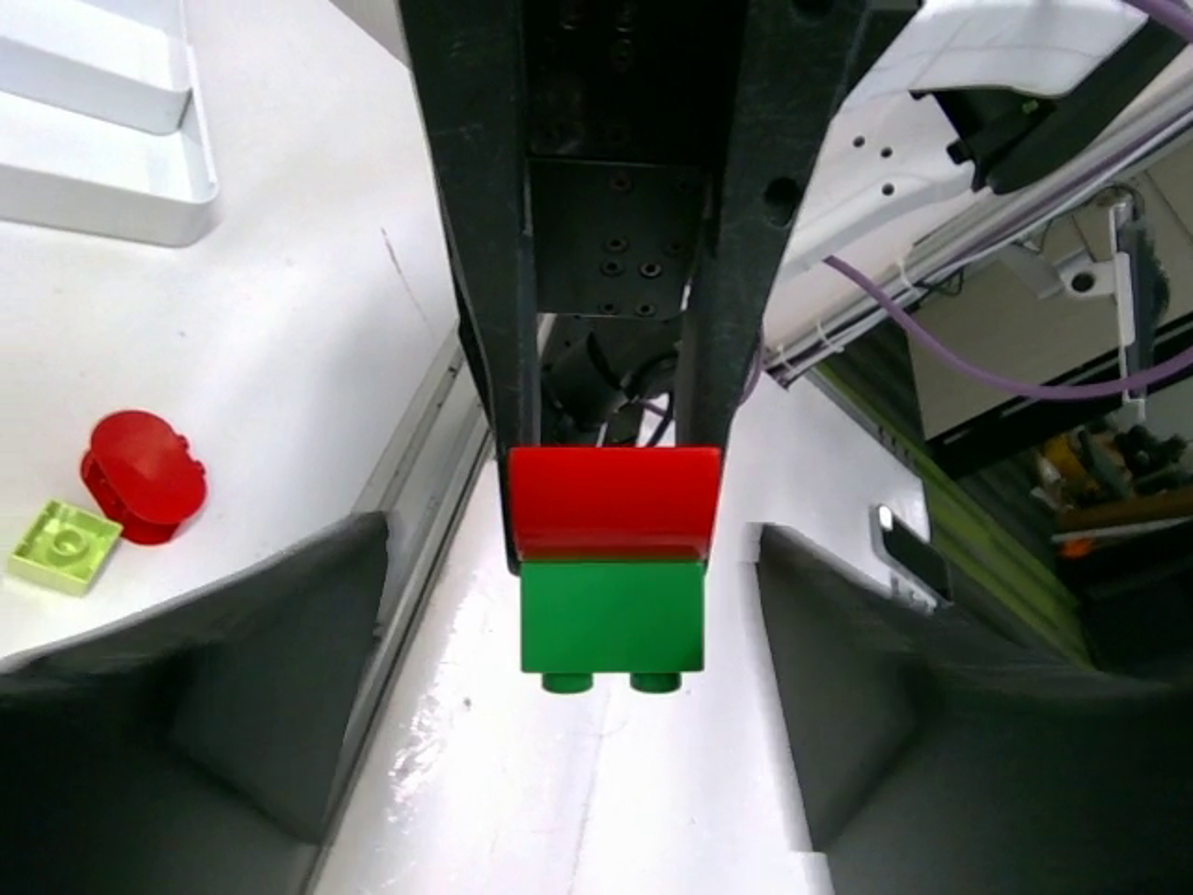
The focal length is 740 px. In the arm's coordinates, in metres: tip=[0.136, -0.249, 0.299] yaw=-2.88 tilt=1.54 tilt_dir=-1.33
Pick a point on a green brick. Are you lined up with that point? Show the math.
Green brick: pixel (612, 621)
Spot straight below the gripper: (197, 786)
Error right in the image ≈ -0.004 m
Error up in the image ≈ -0.027 m, ignoring height (the point only appears above the landing spot because of the viewpoint)
Image right, in the arm's axes = (cos(yaw), sin(yaw)) = (cos(-2.88), sin(-2.88)) = (-0.966, -0.259)
Image up, in the arm's axes = (-sin(yaw), cos(yaw)) = (0.259, -0.966)
Move = error right × image right + error up × image up = -0.004 × (-0.966, -0.259) + (-0.027) × (0.259, -0.966) = (-0.003, 0.027) m
Target = tip + move = (0.136, -0.249) + (-0.003, 0.027) = (0.133, -0.222) m
Distance to move = √((-0.003)² + 0.027²) = 0.027 m
Lined up (within 0.02 m)? 0.027 ≥ 0.02, so no
